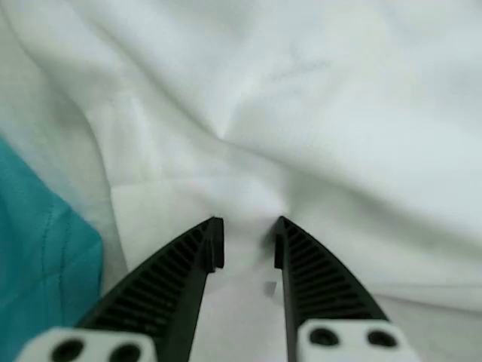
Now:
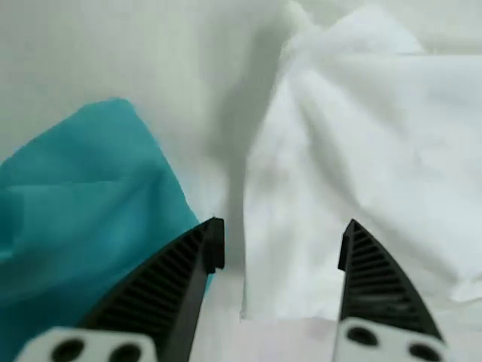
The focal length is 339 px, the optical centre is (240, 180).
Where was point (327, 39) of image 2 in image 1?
out of view
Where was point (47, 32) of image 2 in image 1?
out of view
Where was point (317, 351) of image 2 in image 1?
[273, 336]
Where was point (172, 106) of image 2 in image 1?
out of view
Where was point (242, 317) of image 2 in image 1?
hidden
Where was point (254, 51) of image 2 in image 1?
out of view
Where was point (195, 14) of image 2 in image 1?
out of view
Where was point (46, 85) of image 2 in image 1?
out of view
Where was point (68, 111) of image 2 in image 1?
out of view
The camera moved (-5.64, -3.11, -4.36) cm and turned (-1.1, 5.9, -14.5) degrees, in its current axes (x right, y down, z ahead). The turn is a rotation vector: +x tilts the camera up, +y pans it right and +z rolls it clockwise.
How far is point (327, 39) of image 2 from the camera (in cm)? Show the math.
In image 1: out of view, so can't triangulate
Estimated depth: about 14.9 cm
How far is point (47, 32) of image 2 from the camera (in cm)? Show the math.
In image 1: out of view, so can't triangulate
Estimated depth: about 15.5 cm
